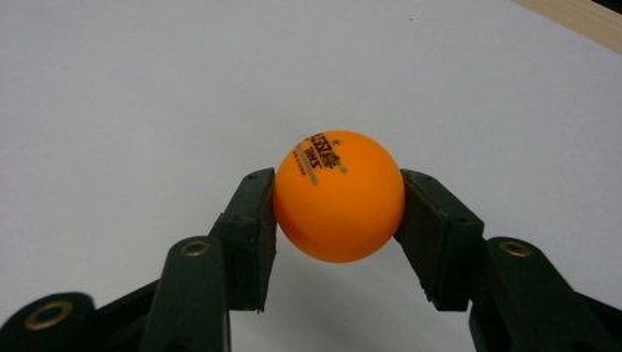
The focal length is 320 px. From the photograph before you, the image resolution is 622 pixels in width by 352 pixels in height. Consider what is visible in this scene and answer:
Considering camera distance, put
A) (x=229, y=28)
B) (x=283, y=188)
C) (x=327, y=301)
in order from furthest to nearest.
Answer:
(x=229, y=28) → (x=327, y=301) → (x=283, y=188)

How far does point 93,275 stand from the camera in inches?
5.83

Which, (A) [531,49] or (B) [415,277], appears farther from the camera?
(A) [531,49]

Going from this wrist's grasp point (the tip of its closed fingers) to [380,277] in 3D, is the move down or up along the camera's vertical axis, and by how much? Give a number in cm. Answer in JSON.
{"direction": "down", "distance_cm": 4.5}

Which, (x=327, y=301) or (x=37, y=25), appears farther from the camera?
(x=37, y=25)

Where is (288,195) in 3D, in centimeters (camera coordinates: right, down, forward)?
(-0.5, 0.5, 7.4)

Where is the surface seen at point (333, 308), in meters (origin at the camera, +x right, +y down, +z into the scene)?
(0.011, 0.064, 0.152)

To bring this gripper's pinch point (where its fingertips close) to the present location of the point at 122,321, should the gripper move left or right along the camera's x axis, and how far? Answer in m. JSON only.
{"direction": "left", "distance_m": 0.042}

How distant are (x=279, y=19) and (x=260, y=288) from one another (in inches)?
8.05

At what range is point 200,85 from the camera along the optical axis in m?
0.195

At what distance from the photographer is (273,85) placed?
200 millimetres

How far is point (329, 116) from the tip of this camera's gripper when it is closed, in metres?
0.092

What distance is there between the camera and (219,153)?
0.585 ft

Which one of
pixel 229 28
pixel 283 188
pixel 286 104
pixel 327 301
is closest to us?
pixel 283 188

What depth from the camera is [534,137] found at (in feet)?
0.667

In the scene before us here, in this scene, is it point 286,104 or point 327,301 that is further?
point 286,104

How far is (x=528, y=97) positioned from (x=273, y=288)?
20.8 cm

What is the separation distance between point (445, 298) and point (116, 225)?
154 mm

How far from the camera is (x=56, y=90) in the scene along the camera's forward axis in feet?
0.607

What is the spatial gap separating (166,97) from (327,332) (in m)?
0.158

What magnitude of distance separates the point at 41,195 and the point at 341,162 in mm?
169

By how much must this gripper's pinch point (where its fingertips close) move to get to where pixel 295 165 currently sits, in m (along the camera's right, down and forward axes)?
(-0.012, -0.009, -0.038)

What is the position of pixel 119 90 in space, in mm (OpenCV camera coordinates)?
(-114, -51, 189)

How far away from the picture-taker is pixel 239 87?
0.646 feet

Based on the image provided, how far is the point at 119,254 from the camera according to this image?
0.153 meters

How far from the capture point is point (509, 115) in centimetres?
20.8

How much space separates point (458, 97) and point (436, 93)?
0.59 inches
